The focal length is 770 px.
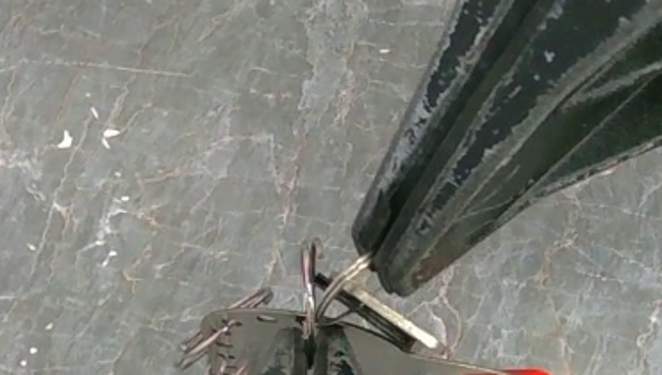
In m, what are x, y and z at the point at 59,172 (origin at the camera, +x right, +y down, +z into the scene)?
(-0.146, -0.008, 0.414)

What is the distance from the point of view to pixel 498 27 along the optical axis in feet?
0.328

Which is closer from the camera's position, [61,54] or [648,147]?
[648,147]

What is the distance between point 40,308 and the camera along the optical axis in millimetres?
378

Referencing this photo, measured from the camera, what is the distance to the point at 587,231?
1.262ft

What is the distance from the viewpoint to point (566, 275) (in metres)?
0.374

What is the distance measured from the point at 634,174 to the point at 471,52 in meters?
0.327

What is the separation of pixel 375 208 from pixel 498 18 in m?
0.033

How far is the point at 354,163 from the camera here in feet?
1.342

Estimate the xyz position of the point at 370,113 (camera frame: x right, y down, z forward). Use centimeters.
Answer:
(2.1, -3.9, 42.3)

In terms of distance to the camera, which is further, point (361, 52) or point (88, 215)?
point (361, 52)

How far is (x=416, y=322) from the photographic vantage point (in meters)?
0.366

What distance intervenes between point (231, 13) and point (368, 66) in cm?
8.9

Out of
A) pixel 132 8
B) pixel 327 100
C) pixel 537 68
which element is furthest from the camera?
pixel 132 8

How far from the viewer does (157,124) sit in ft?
1.395

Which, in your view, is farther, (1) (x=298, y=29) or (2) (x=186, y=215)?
(1) (x=298, y=29)

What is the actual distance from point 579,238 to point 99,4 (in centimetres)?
30.6

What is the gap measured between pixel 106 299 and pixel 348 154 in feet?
0.475

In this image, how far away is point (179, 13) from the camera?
18.14 inches

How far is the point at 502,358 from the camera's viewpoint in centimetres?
35.7

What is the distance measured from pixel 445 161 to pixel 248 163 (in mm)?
310

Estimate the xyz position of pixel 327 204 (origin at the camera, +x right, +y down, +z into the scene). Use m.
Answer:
(-0.002, 0.009, 0.398)

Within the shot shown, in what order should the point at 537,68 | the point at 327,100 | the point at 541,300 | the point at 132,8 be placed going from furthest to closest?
1. the point at 132,8
2. the point at 327,100
3. the point at 541,300
4. the point at 537,68
